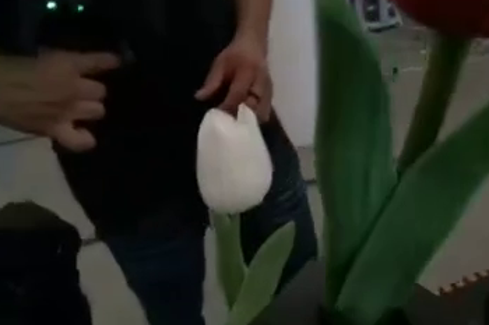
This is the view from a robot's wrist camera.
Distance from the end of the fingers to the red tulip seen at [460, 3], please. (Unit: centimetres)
It's 6.4 cm.
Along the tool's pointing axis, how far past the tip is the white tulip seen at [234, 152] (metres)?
Approx. 0.093 m.
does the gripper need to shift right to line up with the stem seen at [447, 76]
Yes.
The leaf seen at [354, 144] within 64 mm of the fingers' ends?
Yes.
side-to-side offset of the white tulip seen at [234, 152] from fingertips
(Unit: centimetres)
4.2 cm left, more or less.
